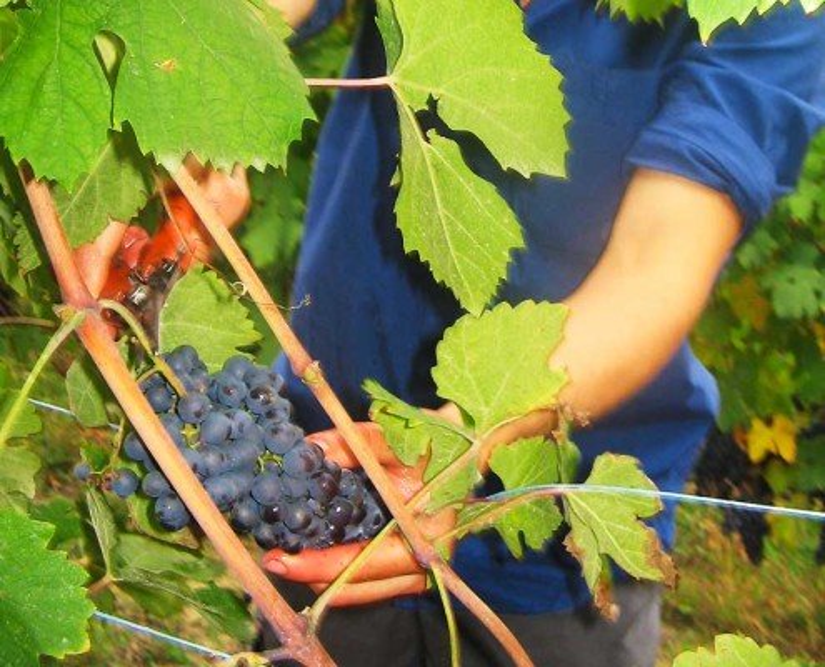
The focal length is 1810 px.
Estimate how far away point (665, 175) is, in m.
1.302
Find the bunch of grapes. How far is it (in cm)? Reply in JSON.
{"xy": [250, 459], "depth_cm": 94.2}
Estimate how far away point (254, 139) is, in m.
0.842
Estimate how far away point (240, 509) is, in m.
0.955
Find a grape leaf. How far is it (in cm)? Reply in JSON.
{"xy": [454, 217], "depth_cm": 100.1}
